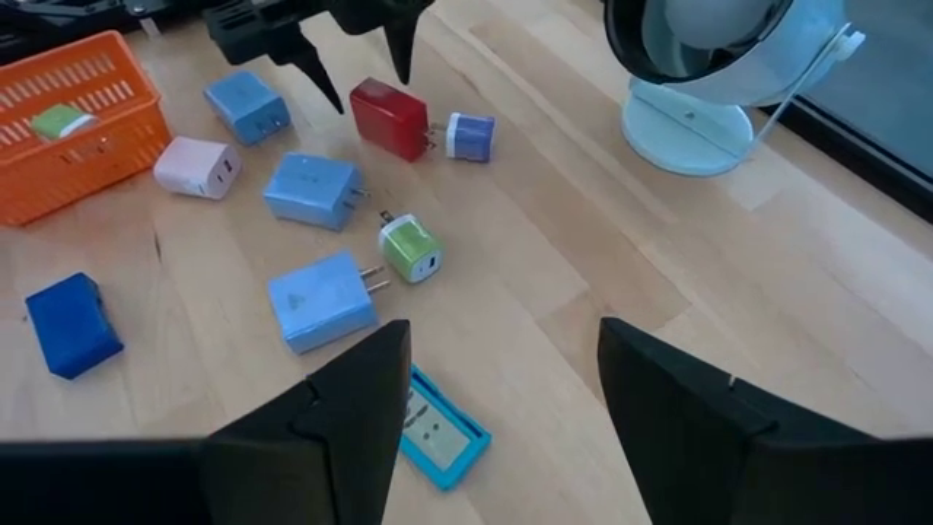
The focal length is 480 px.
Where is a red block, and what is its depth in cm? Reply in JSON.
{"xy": [389, 114], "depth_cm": 36.0}
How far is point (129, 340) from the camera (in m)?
0.303
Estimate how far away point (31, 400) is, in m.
0.283
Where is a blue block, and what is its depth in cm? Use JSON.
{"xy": [79, 340], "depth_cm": 28.6}
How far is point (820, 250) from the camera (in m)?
0.333
